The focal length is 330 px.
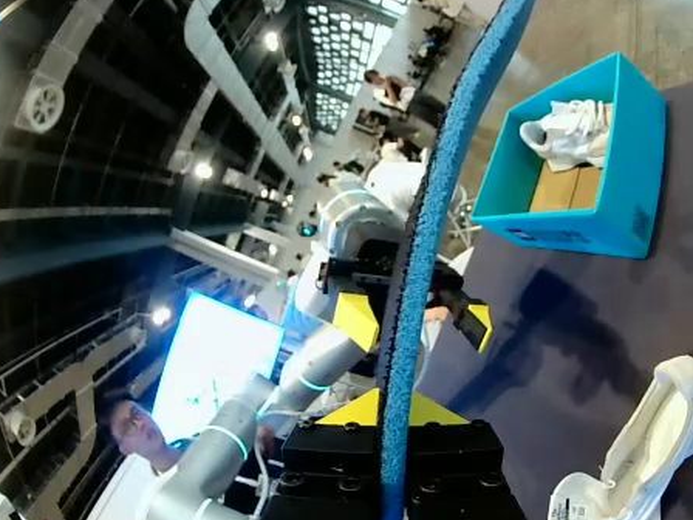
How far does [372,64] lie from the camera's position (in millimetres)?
6485

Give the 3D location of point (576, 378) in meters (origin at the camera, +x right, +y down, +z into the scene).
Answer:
(0.341, 0.180, 0.378)

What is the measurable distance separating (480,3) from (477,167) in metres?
3.786

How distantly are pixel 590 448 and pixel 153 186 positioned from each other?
6.732 m

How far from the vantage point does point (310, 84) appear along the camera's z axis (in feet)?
23.075

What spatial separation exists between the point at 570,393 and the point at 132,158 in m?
6.071

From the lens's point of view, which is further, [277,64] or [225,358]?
[277,64]

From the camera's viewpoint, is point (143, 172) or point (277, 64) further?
point (277, 64)

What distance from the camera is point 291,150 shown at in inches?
287.05

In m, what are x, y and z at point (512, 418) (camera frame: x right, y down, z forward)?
(0.290, 0.287, 0.478)

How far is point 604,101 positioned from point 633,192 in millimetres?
228

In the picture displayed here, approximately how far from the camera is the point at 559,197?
56.5 cm

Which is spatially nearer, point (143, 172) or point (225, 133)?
point (143, 172)

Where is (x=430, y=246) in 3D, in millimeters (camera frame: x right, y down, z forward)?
(18, -3, 67)

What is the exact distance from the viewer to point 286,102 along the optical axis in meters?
7.133

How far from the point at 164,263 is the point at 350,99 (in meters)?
5.481

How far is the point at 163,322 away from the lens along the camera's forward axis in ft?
20.130

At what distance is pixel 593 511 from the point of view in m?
0.172

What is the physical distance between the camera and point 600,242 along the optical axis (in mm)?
365

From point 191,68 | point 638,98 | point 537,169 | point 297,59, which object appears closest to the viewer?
point 638,98

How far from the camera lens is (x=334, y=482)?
6.6cm

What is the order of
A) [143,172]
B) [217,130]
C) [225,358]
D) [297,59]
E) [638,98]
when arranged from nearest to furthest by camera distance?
[638,98] < [225,358] < [143,172] < [217,130] < [297,59]

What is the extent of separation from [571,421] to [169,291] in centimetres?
738.7
